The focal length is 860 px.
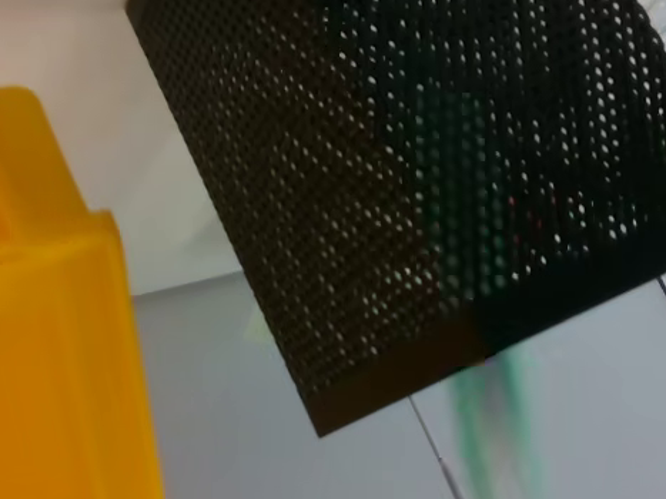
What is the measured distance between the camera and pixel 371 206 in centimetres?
14.4

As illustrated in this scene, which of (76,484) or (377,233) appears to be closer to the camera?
(377,233)

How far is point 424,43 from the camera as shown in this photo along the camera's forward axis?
0.472 ft

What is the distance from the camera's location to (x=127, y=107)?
0.838 ft

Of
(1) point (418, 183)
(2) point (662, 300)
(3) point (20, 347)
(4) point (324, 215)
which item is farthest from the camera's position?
(2) point (662, 300)

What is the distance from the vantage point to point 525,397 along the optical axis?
656 millimetres

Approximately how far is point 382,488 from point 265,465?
0.281 ft

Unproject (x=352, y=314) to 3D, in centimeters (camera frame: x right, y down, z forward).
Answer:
(0.4, 1.2, 15.8)

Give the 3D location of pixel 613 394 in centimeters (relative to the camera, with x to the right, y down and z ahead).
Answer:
(23.9, 12.3, 73.0)

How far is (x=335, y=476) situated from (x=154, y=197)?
0.812ft

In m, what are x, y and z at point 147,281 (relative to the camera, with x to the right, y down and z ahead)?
(-0.096, 0.017, 0.454)

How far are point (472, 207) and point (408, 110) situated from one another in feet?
0.062

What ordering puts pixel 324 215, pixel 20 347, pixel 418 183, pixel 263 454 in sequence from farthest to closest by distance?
pixel 263 454 > pixel 20 347 > pixel 324 215 > pixel 418 183

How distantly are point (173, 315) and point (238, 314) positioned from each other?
4.5 centimetres

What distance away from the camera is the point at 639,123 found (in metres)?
0.153

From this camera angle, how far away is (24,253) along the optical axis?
0.144m

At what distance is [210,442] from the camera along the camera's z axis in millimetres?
476

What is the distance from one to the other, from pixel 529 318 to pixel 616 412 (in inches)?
24.98

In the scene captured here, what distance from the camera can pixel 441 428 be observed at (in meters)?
0.587

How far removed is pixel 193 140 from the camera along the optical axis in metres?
0.194

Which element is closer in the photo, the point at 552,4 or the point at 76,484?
the point at 552,4

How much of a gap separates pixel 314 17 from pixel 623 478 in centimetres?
63.2

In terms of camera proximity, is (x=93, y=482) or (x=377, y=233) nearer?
(x=377, y=233)
